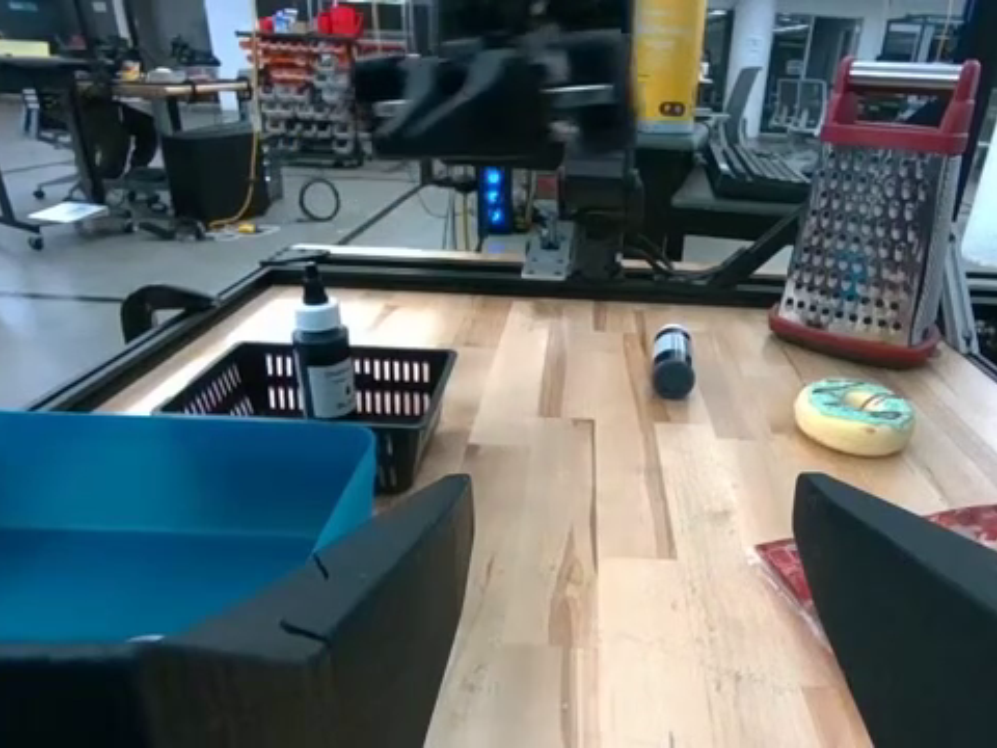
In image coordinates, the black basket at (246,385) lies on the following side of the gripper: left.
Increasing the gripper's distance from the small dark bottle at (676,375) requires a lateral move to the left.
